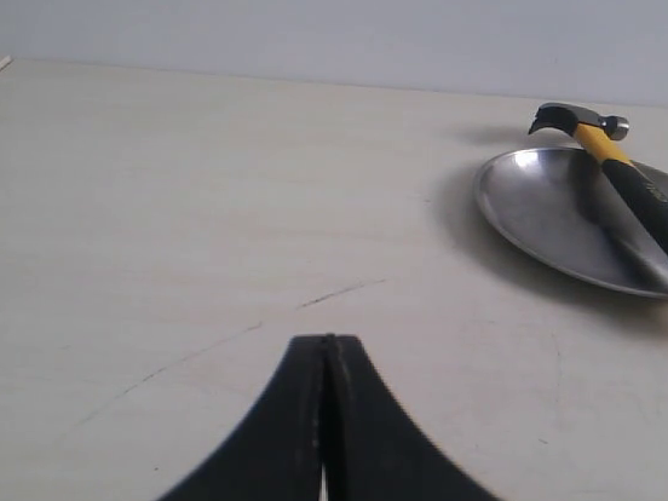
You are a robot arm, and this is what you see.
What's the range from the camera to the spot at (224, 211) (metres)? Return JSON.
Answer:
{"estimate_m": 0.450}
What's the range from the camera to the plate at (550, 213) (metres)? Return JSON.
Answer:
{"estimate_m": 0.478}
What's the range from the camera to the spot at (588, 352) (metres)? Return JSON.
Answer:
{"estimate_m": 0.362}
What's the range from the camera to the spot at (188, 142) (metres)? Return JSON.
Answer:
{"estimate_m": 0.530}
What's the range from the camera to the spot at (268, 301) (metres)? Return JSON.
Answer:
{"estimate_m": 0.377}
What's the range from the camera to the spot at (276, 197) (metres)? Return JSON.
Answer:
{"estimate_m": 0.470}
